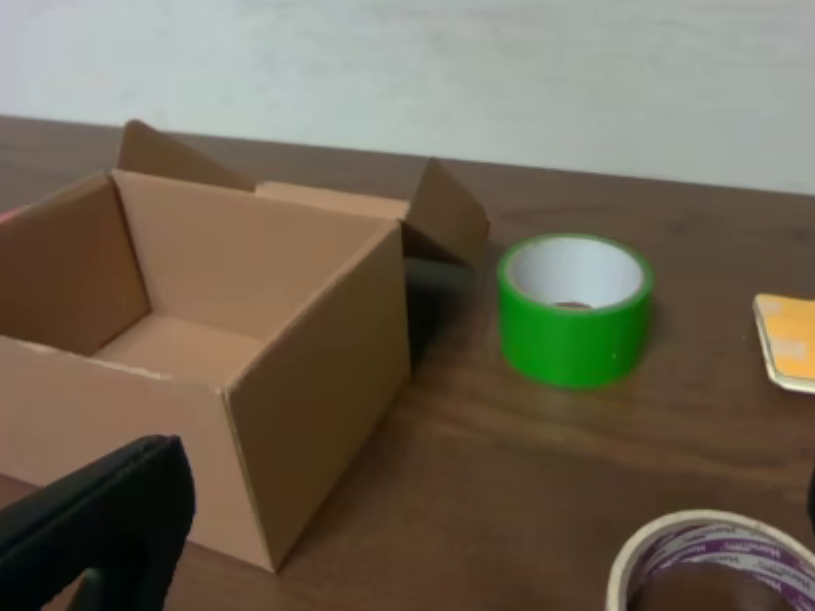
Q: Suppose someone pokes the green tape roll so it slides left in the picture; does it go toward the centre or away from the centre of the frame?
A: toward the centre
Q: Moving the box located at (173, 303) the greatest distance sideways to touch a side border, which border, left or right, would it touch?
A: right
